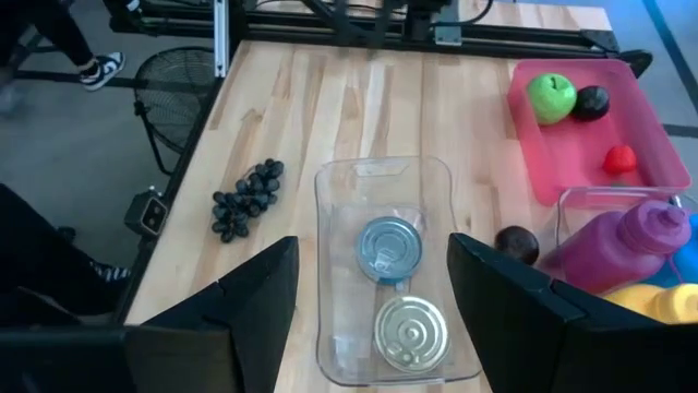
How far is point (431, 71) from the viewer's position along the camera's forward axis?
0.679m

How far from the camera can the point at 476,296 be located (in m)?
0.088

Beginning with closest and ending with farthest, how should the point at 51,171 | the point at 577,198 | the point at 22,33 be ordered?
the point at 577,198 → the point at 51,171 → the point at 22,33

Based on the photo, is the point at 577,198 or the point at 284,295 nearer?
the point at 284,295

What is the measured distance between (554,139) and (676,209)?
300mm

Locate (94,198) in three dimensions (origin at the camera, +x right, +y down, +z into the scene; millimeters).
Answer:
(-1099, 15, 1522)

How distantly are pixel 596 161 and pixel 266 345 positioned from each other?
25.63 inches

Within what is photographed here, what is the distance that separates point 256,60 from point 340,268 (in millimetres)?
453

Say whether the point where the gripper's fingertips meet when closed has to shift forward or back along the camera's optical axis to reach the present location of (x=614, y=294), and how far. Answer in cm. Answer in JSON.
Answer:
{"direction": "forward", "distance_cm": 23.7}

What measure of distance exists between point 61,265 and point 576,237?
111.8 cm

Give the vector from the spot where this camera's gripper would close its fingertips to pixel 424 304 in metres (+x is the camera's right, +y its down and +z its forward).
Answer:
(0.080, 0.109, 0.305)

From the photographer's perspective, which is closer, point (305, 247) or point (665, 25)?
point (305, 247)

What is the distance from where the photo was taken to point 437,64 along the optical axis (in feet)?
2.261

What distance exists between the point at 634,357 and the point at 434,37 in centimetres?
73.7

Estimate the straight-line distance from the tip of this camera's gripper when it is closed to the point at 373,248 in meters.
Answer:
0.362

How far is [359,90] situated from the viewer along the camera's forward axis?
2.148ft

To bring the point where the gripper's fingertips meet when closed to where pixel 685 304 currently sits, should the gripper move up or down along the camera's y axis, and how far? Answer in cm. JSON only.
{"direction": "down", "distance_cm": 6.9}

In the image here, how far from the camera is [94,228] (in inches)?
57.01

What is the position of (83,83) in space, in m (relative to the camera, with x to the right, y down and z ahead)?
(-1.351, -0.568, 1.791)

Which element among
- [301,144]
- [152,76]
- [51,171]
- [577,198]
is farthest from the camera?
[51,171]

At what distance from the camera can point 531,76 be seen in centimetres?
59.8

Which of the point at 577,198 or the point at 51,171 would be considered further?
the point at 51,171

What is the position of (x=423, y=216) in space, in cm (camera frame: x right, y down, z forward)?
(11.2, 3.2, 52.5)

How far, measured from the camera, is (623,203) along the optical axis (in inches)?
19.23

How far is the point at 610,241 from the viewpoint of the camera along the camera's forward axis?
35.3 centimetres

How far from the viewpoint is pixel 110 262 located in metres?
1.375

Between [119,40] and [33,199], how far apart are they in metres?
1.054
